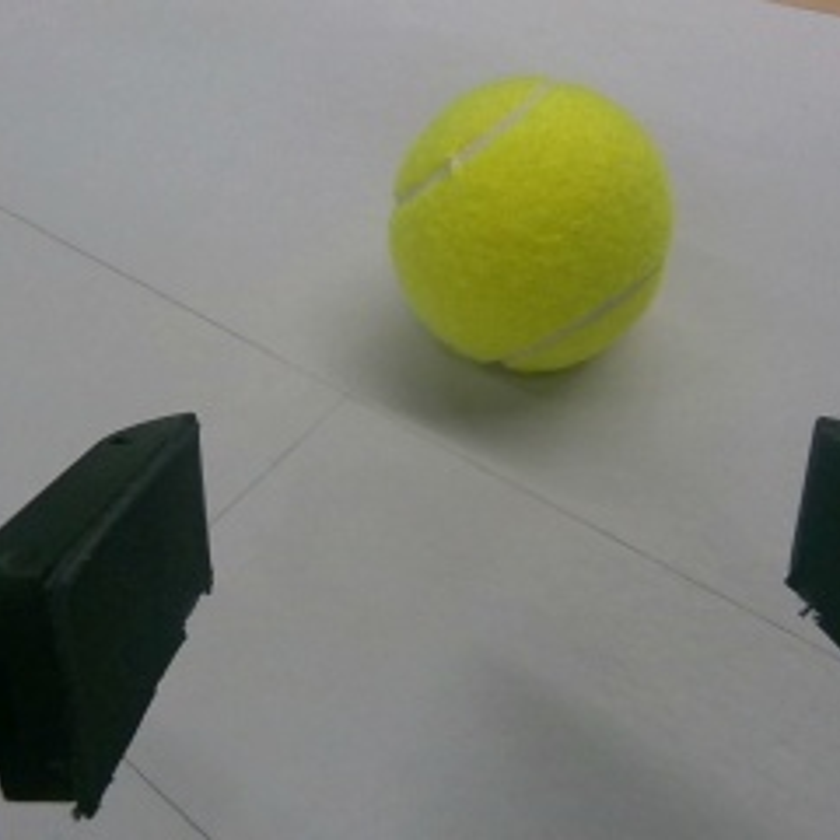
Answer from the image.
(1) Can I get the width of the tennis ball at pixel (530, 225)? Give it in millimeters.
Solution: Maybe 60 mm.
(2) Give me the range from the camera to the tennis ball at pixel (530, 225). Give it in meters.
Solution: Somewhere near 0.154 m.
